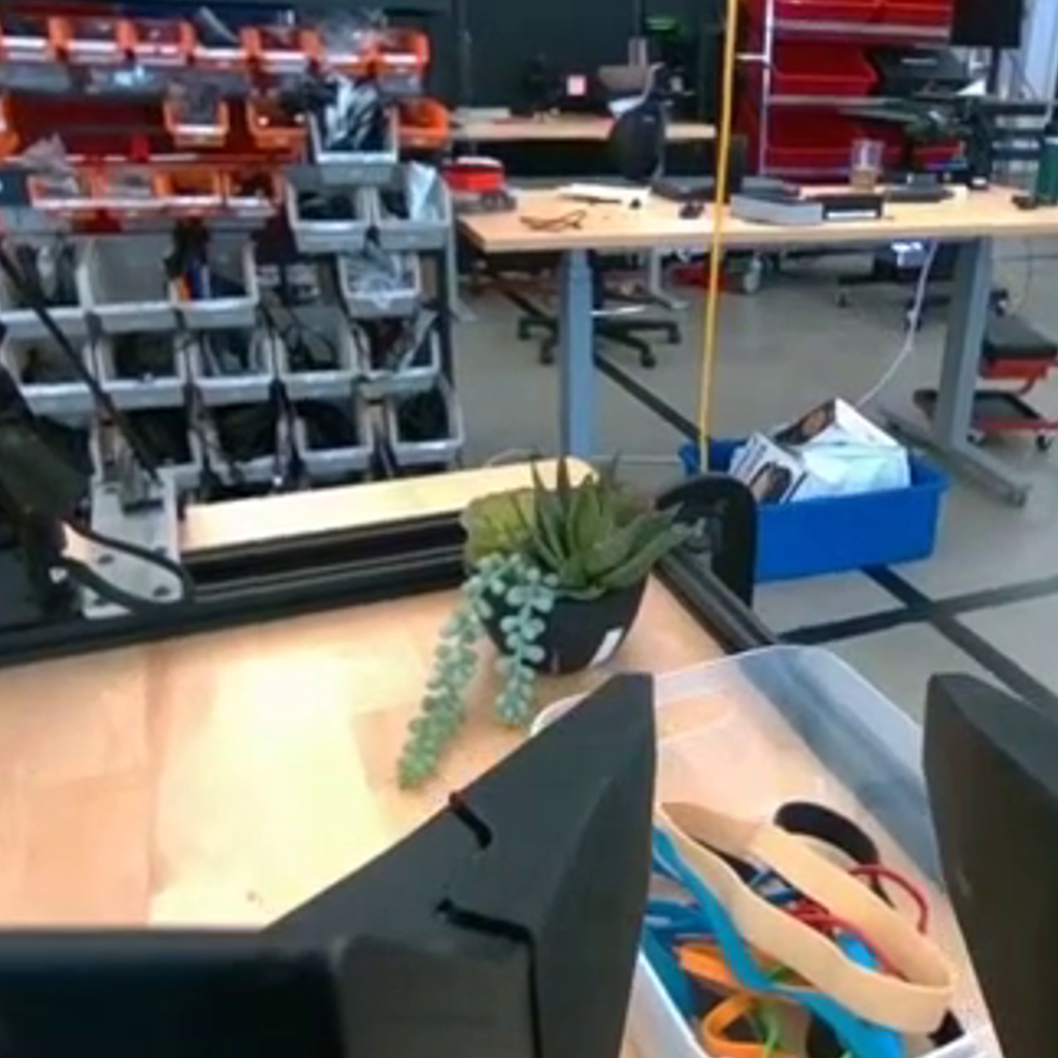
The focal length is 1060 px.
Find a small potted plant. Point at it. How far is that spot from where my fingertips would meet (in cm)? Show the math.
Where the fingertips would meet: at (787, 714), depth ≈ 10.9 cm
Small potted plant: at (571, 542), depth ≈ 53.4 cm
Forward = object depth − fingertip depth = 53.4 − 10.9 = 42.5 cm
Right of the fingertips ≈ -6.7 cm
Down from the fingertips ≈ -1.4 cm
Straight-line distance = √(forward² + right² + down²) = √(42.5² + (-6.7)² + (-1.4)²) = 43.0 cm
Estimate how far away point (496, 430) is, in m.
3.08
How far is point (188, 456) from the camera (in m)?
2.12
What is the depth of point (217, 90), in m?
1.96
